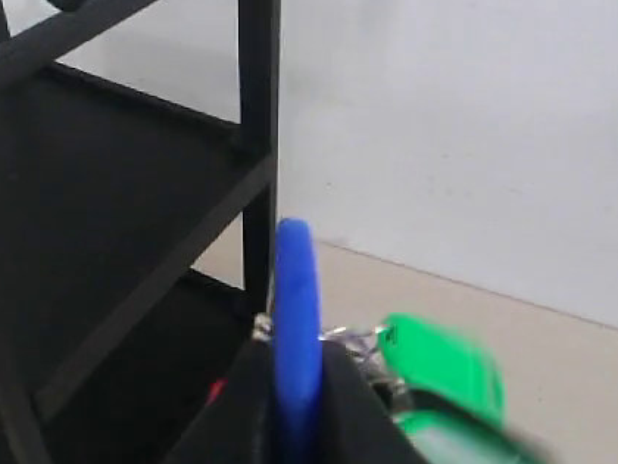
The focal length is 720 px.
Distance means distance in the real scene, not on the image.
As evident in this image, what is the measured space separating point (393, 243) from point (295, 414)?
1.751 feet

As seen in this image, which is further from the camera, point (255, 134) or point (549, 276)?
point (549, 276)

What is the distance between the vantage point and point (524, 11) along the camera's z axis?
1.488 ft

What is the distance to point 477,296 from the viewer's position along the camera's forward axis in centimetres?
62.0

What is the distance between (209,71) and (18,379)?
334 millimetres

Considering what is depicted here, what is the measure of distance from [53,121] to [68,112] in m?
0.013

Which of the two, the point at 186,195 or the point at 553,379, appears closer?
the point at 186,195

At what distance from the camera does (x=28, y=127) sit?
0.470 metres

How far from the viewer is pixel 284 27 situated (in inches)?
20.68

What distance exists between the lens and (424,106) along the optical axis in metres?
0.524

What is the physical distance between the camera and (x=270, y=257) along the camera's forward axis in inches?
20.05

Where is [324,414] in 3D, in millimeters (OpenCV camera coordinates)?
(2, 23, 93)

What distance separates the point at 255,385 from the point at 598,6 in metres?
0.413

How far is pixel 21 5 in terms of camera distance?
0.603 metres

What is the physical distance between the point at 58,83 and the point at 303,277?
457 millimetres

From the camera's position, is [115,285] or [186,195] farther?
[186,195]

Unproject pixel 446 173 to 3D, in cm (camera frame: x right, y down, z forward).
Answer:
(10.5, -4.5, 55.5)

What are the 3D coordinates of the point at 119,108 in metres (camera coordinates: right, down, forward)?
(-0.129, -0.084, 0.490)

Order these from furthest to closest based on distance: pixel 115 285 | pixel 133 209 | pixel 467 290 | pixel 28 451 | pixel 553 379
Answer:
pixel 467 290
pixel 553 379
pixel 133 209
pixel 115 285
pixel 28 451

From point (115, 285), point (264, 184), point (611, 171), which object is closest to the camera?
point (115, 285)

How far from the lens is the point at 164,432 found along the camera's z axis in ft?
1.614

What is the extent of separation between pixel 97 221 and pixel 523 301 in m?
0.368

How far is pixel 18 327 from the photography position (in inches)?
13.51
